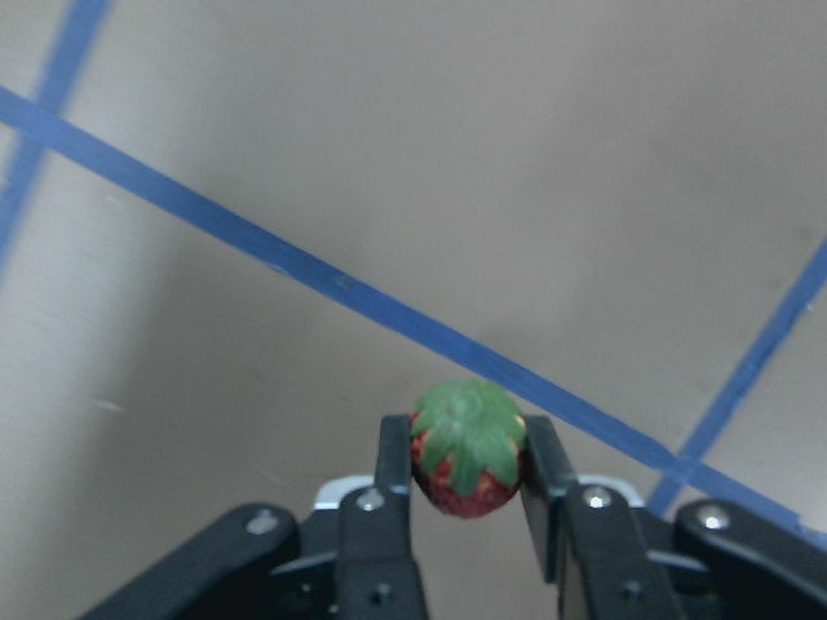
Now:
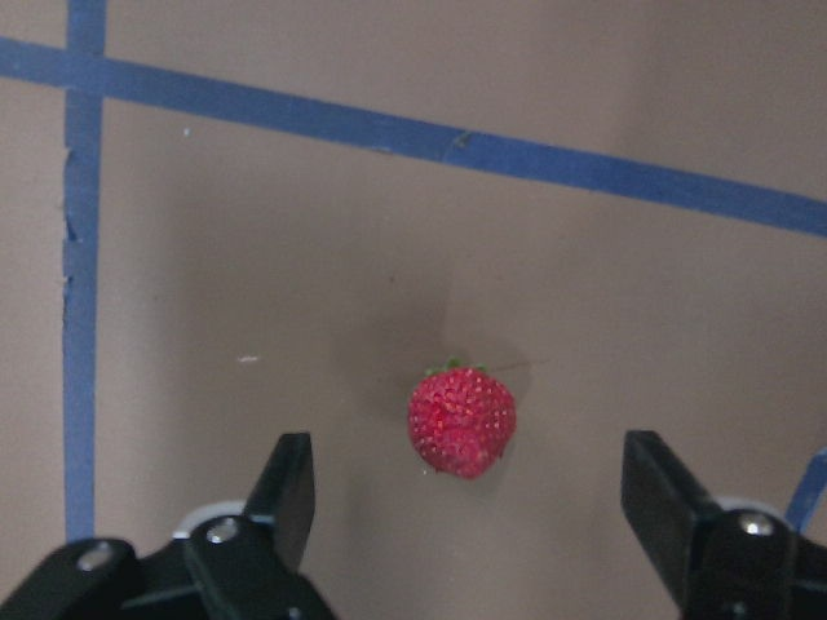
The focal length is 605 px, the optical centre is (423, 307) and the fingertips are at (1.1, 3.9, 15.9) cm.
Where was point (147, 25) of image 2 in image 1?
[105, 106]
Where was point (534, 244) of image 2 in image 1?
[380, 381]
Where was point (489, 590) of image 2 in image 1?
out of view
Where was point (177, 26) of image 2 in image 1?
[131, 116]
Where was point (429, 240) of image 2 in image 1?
[295, 351]
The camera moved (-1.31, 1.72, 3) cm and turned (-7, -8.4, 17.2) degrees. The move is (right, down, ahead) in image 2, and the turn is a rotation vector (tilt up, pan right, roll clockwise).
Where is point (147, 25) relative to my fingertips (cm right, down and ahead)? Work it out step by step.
Same point in image 1: (105, 106)
Lens distortion: small
With the camera's turn undone = (105, 106) rotated by (7, 8.4, -17.2) degrees = (147, 128)
Shift in y = 128 − 25 = 103 px
Pixels from centre = 128 − 307 = -179 px
Depth = (focal length × move down − pixels from centre × move ahead) ÷ shift = (605 × 1.72 − (-179) × 3) ÷ 103 = (1040.6 − (-537)) ÷ 103 = 1577.6 ÷ 103 = 15.3 cm
Right of the camera = (x − centre x) × depth ÷ focal length = (147 − 423) × 15.3 ÷ 605 = -7.0 cm
Down from the camera = (y − centre y) × depth ÷ focal length = (25 − 307) × 15.3 ÷ 605 = -7.1 cm
From the fingertips = (right, down, depth) − fingertips = (-7.0, -7.1, 15.3) − (1.1, 3.9, 15.9) = (-8.1, -11.0, -0.6) cm
Between the fingers? no
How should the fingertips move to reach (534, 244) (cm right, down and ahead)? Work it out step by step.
Same point in image 1: (380, 381)
Lens distortion: small
With the camera's turn undone = (380, 381) rotated by (7, 8.4, -17.2) degrees = (480, 304)
Shift in y = 304 − 244 = 60 px
Pixels from centre = 304 − 307 = -3 px
Depth = (focal length × move down − pixels from centre × move ahead) ÷ shift = (605 × 1.72 − (-3) × 3) ÷ 60 = (1040.6 − (-9)) ÷ 60 = 1049.6 ÷ 60 = 17.5 cm
Right of the camera = (x − centre x) × depth ÷ focal length = (534 − 423) × 17.5 ÷ 605 = 3.2 cm
Down from the camera = (y − centre y) × depth ÷ focal length = (244 − 307) × 17.5 ÷ 605 = -1.8 cm
From the fingertips = (right, down, depth) − fingertips = (3.2, -1.8, 17.5) − (1.1, 3.9, 15.9) = (2.1, -5.7, 1.6) cm
Between the fingers? no
